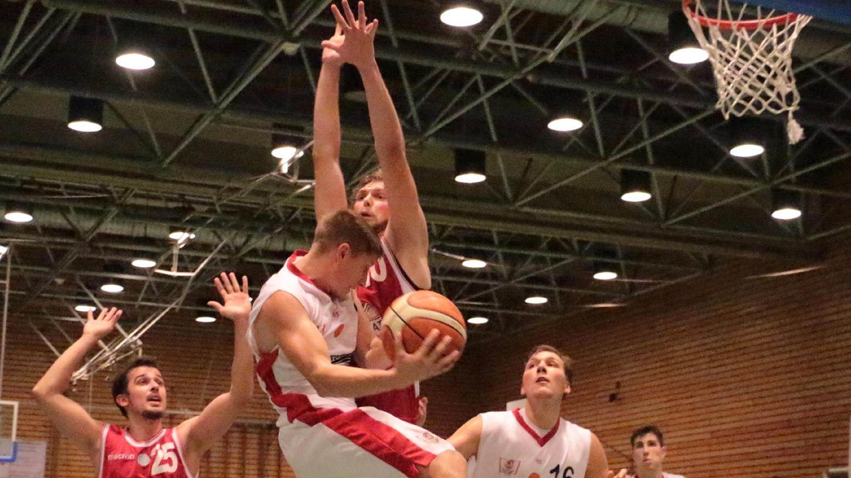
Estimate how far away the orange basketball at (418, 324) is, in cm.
441.4
